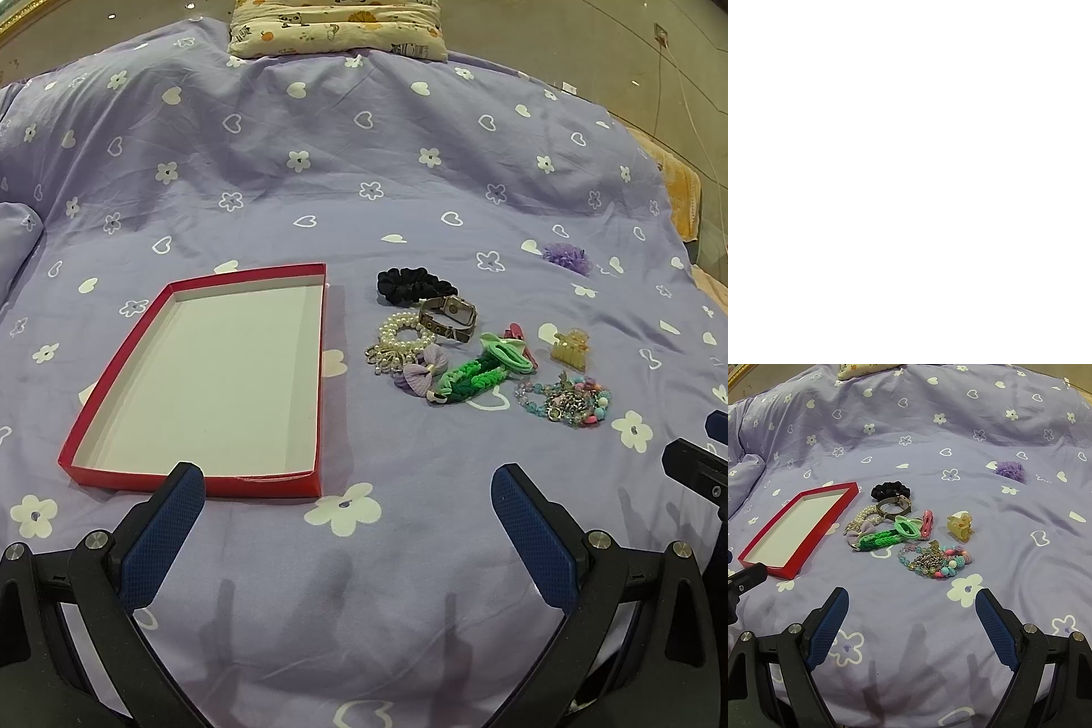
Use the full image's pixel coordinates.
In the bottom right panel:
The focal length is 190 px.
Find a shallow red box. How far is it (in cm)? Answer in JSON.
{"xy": [789, 572], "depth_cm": 25.0}
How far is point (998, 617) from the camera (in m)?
0.081
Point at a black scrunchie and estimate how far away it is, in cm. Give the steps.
Position in the image: (889, 490)
Endpoints: (870, 493), (910, 489)
Size in pixels = √((910 - 870)² + (493 - 489)²) = 40 px
Actual size ≈ 8.5 cm
Distance = focal length · actual size / size in pixels = 190 · 8.5 / 40 = 40.4 cm
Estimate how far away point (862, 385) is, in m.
0.513
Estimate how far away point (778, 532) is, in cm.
39.5
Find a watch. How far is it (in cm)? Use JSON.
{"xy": [897, 506], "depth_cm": 37.3}
